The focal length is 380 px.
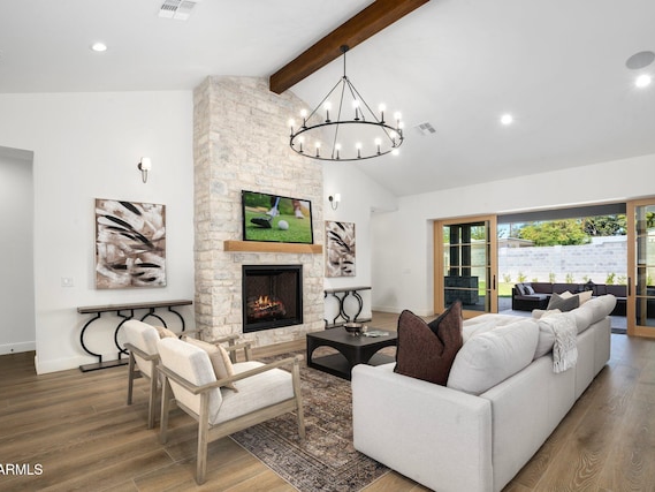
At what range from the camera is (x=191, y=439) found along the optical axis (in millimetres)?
2669

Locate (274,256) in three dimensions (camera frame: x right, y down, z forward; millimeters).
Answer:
(-811, 159, 5763)

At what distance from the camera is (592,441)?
8.42ft

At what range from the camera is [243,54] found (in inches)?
183

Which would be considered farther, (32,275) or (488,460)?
(32,275)

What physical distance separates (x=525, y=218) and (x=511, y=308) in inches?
106

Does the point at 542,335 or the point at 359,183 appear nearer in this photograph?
the point at 542,335

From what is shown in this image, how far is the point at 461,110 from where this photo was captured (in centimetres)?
539

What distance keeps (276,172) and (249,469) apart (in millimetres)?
4338

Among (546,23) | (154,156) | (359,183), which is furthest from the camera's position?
(359,183)

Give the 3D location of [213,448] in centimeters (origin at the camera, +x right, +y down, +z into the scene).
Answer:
(-77, 137, 255)

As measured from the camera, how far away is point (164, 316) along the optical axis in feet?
16.7

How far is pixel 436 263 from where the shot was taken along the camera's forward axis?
327 inches

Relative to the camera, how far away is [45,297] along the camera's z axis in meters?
4.29

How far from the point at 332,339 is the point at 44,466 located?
2510mm

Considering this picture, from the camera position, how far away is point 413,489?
2064 millimetres

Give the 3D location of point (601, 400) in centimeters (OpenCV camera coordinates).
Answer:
(241, 136, 331)

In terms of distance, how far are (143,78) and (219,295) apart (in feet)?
9.35

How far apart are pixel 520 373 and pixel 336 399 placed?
5.54ft

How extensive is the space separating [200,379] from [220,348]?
28 cm

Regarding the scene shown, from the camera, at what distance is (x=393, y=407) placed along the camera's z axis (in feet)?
6.98

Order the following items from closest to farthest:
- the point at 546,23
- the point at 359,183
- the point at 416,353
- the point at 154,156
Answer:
the point at 416,353 → the point at 546,23 → the point at 154,156 → the point at 359,183

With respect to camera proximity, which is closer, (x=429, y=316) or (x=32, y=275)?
(x=32, y=275)
